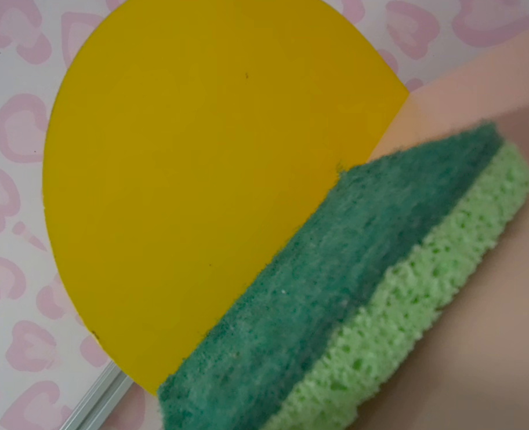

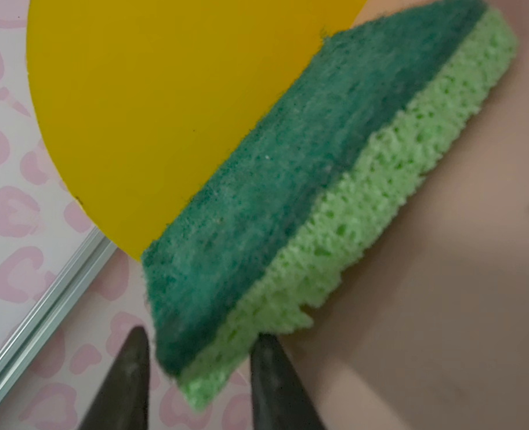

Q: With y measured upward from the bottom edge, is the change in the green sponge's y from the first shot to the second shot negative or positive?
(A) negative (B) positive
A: B
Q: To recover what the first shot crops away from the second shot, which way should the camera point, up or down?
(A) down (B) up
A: A
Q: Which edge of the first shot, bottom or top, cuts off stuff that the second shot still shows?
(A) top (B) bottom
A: B
